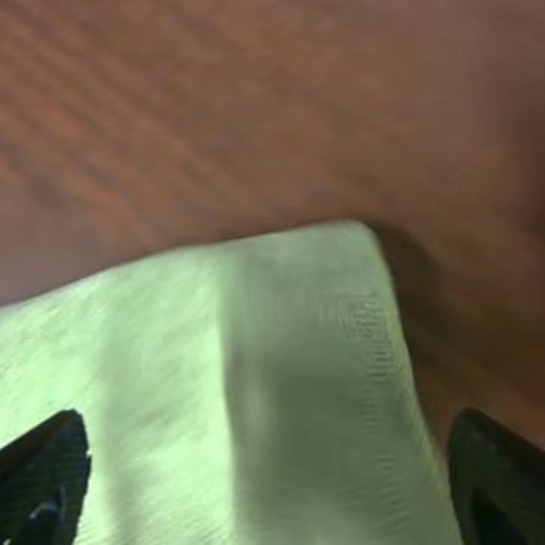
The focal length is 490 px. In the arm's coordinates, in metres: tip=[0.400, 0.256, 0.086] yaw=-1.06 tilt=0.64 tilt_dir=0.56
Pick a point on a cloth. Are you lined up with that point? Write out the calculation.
Cloth: pixel (220, 350)
Going straight down, the gripper lands at: (268, 418)
Gap right in the picture ~ -0.017 m
Gap up in the picture ~ 0.023 m
Picture right, in the arm's axes = (cos(yaw), sin(yaw)) = (cos(-1.06), sin(-1.06)) = (0.489, -0.872)
Picture up, in the arm's axes = (-sin(yaw), cos(yaw)) = (0.872, 0.489)
Move = gap right * picture right + gap up * picture up = -0.017 * (0.489, -0.872) + 0.023 * (0.872, 0.489) = (0.012, 0.026) m
Goal = tip + move = (0.400, 0.256) + (0.012, 0.026) = (0.412, 0.282) m
Length of the move = sqrt(0.012**2 + 0.026**2) = 0.029 m
Lined up (within 0.02 m)? 0.029 >= 0.02, so no
